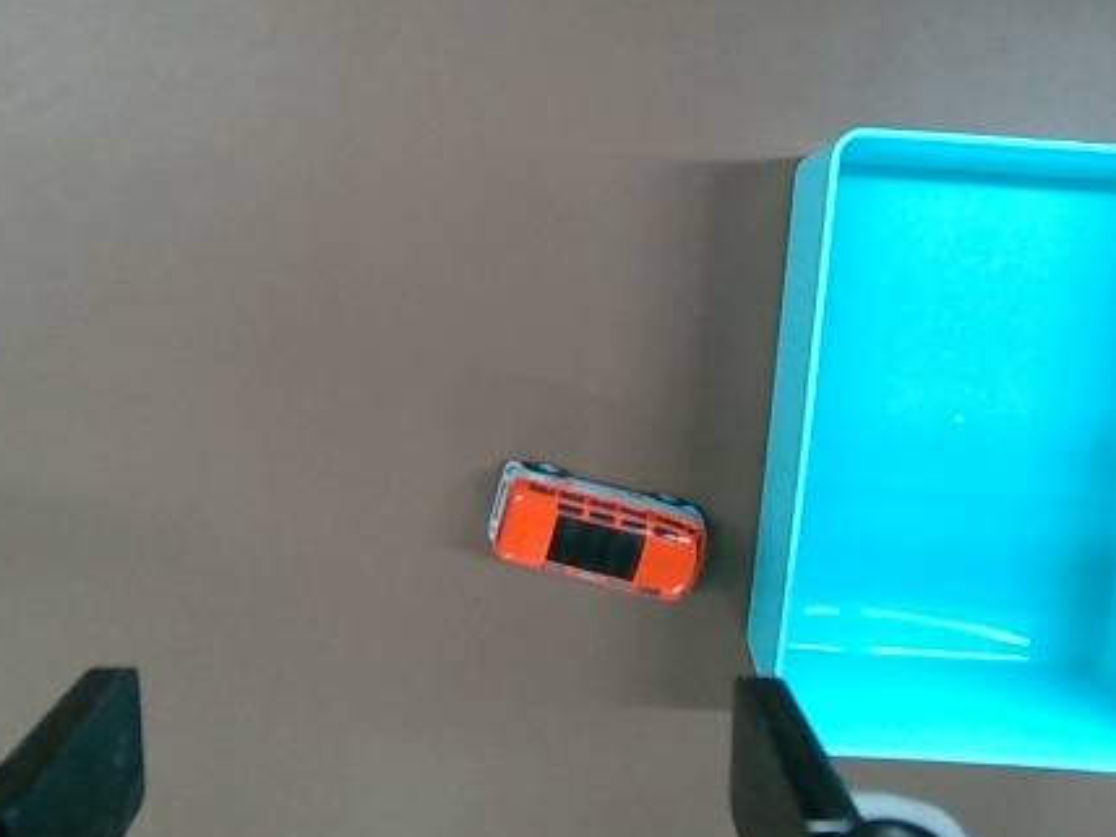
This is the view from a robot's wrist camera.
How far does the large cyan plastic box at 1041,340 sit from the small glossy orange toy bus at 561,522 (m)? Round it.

It comes to 0.30 metres.

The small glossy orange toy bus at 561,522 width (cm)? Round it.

I'd estimate 6 centimetres.

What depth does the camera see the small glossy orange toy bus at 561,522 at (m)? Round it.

It's roughly 0.56 metres from the lens.

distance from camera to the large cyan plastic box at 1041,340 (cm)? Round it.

Looks like 58 centimetres.

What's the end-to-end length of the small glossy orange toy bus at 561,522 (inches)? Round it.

Around 5 inches, longest side.

